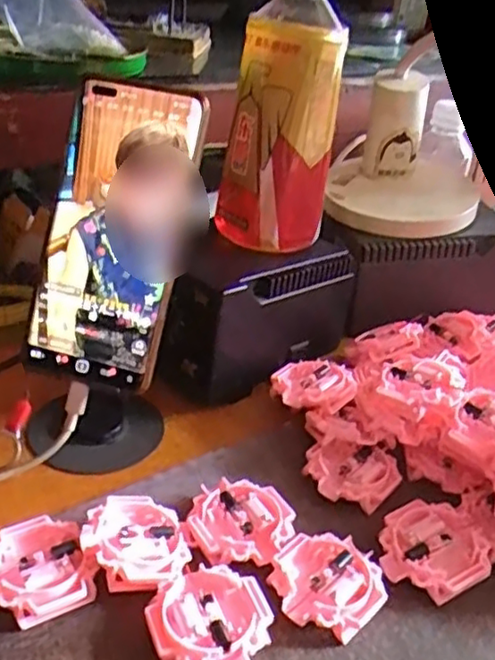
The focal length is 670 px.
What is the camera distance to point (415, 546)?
34.0 cm

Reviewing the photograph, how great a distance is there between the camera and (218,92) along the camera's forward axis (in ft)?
1.726

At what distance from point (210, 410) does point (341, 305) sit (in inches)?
5.41

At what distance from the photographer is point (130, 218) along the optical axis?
0.364m

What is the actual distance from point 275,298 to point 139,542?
0.625 ft

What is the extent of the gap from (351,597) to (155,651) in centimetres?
9.2

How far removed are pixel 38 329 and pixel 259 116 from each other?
198 mm

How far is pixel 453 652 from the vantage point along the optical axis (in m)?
0.304

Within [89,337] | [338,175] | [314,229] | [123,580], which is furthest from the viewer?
[338,175]

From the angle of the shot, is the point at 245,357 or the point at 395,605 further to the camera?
the point at 245,357

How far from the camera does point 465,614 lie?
323 millimetres

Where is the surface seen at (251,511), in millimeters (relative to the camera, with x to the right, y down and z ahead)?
(2, 95, 348)

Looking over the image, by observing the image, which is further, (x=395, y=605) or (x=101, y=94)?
(x=101, y=94)

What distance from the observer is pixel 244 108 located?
17.69 inches

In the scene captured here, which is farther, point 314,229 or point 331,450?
point 314,229

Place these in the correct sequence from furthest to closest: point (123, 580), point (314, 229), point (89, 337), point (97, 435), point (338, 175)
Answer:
point (338, 175) > point (314, 229) > point (97, 435) > point (89, 337) > point (123, 580)

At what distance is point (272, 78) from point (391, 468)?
0.253 meters

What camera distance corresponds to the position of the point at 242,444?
422 millimetres

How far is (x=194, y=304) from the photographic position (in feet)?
1.422

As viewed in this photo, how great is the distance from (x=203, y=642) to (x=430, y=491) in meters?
0.171

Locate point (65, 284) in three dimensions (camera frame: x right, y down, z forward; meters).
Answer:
(-0.102, -0.025, 0.376)

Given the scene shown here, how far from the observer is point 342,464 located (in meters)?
0.389

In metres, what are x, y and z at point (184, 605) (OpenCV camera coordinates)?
(-0.028, 0.122, 0.294)
